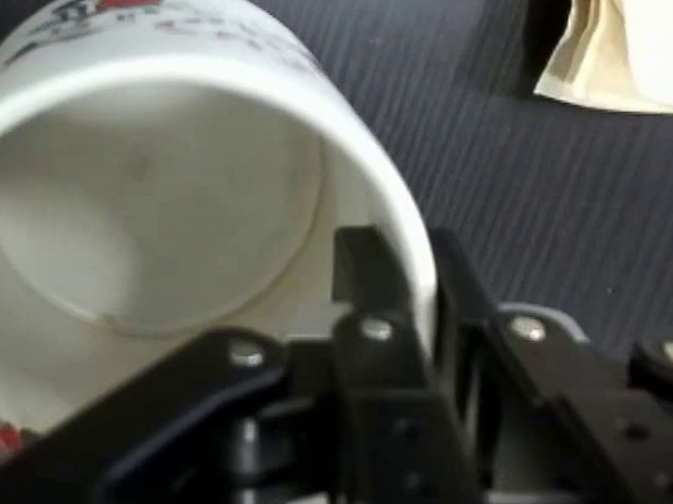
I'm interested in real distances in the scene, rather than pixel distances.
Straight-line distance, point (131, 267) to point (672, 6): 17.1 centimetres.
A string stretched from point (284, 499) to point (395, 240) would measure 4.6 centimetres.
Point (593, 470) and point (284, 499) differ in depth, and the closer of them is point (593, 470).
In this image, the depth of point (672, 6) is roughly 27.5 centimetres.
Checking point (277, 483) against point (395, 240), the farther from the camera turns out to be point (395, 240).
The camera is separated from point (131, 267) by 24.3 centimetres.
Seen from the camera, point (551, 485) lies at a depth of 10.9 centimetres.
